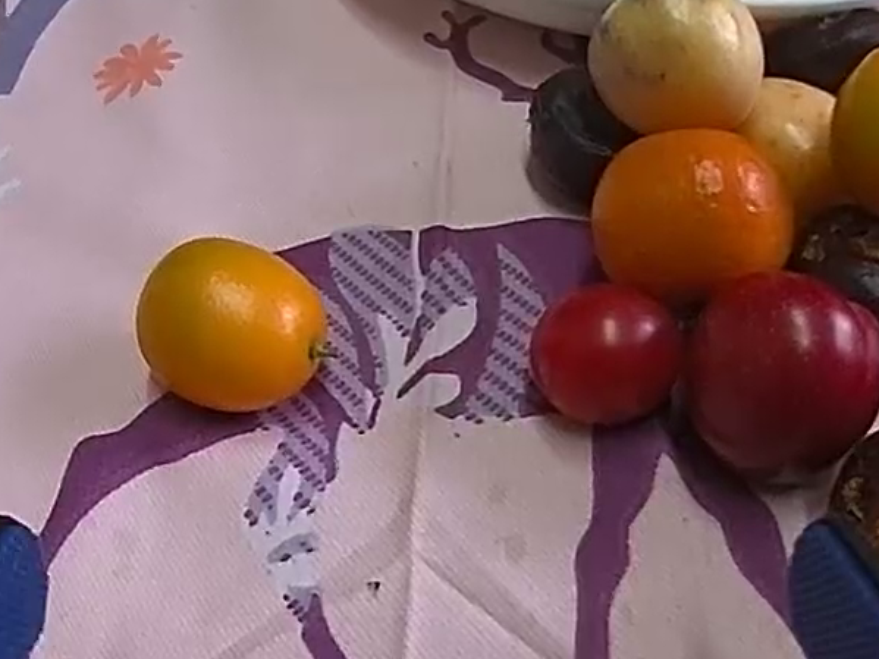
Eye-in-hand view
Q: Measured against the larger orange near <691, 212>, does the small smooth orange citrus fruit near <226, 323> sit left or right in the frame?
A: Left.
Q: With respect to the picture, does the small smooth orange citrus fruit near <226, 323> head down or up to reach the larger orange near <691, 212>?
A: Up.
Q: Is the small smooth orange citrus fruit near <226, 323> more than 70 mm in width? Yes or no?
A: No.
